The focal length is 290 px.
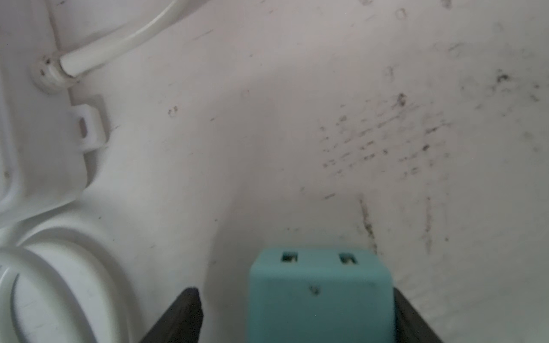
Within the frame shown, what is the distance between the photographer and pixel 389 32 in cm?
10.0

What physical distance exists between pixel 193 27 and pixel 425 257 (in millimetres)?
115

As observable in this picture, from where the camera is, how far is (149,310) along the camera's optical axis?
0.113 m

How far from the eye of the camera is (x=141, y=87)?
111 mm

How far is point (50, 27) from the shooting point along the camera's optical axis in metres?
0.109

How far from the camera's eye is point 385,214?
0.102m

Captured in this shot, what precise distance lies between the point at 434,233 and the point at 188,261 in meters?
0.088

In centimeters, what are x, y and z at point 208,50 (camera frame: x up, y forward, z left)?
(4.3, 10.7, 2.5)

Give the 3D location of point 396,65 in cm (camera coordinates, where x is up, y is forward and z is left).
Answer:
(3.6, 10.0, -4.5)

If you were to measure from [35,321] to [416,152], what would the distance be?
0.151 meters

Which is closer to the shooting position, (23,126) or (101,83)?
(23,126)

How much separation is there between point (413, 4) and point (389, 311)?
97 mm

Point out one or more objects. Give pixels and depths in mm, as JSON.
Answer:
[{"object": "teal plug", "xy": [318, 324], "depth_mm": 79}]

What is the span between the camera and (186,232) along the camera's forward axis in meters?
0.111

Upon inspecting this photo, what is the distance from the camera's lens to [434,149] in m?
0.099

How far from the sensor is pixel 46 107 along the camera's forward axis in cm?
10.0

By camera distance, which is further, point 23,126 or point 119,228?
point 119,228
